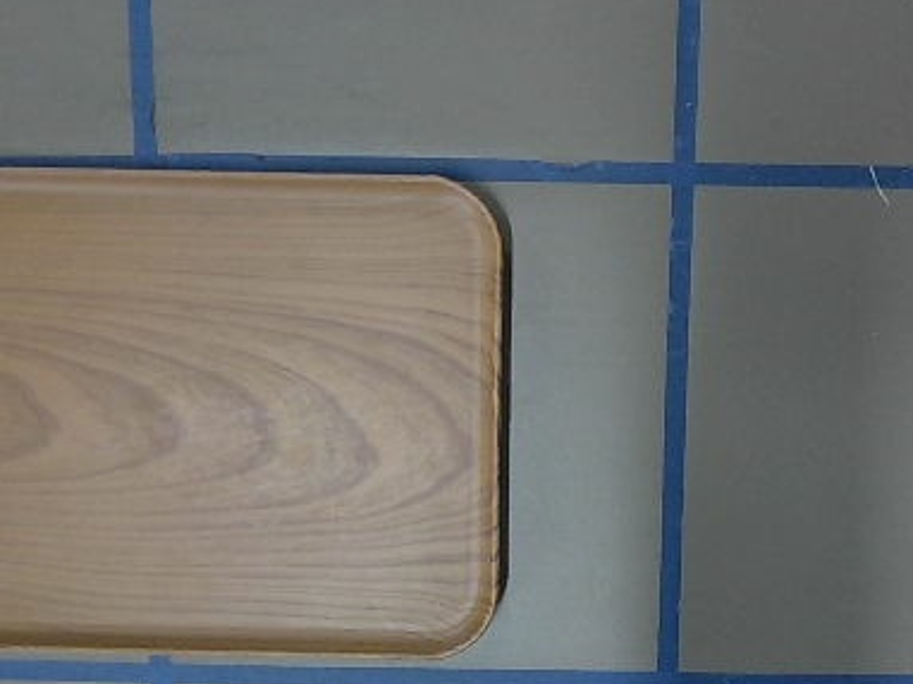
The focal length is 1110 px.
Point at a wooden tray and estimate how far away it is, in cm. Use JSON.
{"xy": [146, 407], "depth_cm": 51.5}
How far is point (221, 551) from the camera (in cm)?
52.4
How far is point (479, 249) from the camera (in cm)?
50.7
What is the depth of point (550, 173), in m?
0.503
